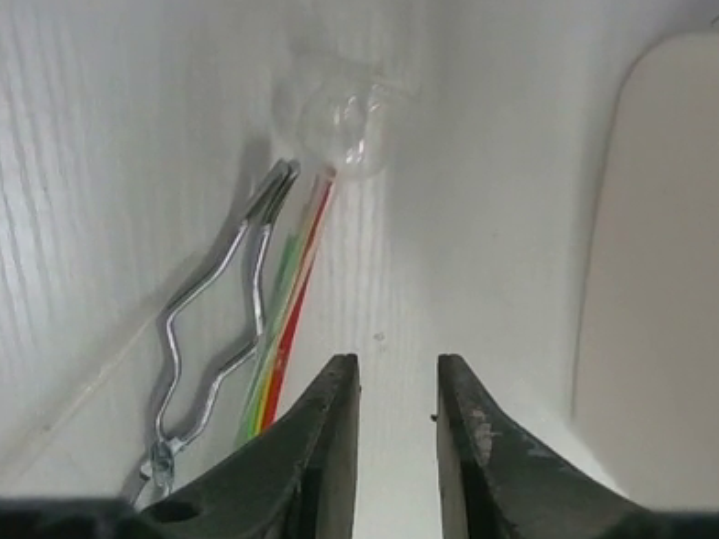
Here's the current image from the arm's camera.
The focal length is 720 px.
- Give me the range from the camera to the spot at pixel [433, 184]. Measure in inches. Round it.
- 10 in
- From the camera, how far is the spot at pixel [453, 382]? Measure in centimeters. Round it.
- 12 cm
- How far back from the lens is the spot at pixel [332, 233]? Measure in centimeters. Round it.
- 25 cm
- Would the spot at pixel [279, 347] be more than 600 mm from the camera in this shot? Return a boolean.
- False
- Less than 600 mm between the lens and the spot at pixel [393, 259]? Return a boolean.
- True
